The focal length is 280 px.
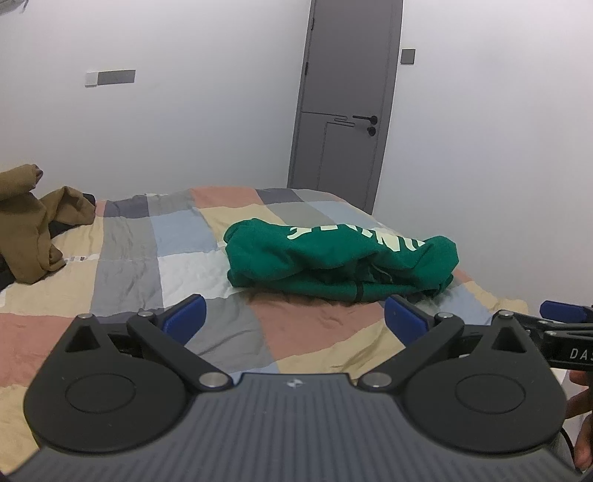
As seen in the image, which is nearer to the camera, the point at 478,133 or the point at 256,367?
the point at 256,367

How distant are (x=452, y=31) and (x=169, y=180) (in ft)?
6.705

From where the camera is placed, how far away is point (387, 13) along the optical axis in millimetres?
1214

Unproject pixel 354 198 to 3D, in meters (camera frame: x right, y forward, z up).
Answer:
(0.388, 1.786, 0.225)

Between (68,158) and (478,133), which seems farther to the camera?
(68,158)

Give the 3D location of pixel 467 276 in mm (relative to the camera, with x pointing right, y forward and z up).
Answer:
(485, 670, -123)

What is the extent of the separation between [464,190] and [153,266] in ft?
4.100

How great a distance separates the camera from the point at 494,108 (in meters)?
0.875

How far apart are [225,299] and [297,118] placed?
6.627 feet

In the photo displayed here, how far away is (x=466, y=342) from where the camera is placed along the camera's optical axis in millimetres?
76

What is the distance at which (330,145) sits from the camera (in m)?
1.914

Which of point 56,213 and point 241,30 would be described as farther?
point 241,30

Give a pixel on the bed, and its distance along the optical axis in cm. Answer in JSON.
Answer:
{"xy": [126, 260], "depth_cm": 57.7}

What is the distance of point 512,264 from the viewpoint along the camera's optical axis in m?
0.912

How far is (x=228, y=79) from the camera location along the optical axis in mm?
1799

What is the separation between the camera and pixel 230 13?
5.063 ft

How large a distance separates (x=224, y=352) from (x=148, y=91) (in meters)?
1.826

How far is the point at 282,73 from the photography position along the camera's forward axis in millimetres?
1993
